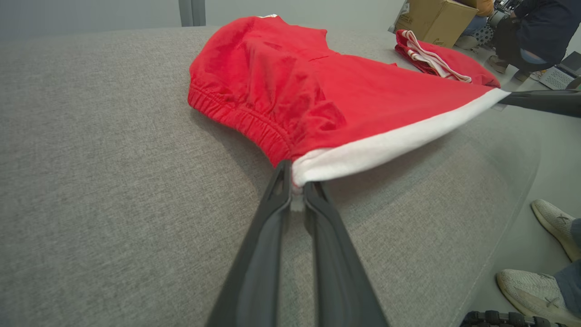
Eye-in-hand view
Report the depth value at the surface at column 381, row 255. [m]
0.157 metres
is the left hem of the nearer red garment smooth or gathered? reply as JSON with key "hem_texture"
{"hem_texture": "gathered"}
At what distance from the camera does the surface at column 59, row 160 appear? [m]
0.137 metres
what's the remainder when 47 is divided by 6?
The remainder is 5, since 6 times 7 is 42.
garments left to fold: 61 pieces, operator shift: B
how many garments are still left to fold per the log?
61 pieces
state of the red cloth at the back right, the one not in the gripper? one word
Folded
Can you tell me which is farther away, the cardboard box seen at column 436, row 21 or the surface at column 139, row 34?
the cardboard box seen at column 436, row 21
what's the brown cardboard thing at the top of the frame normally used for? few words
Storing or shipping items
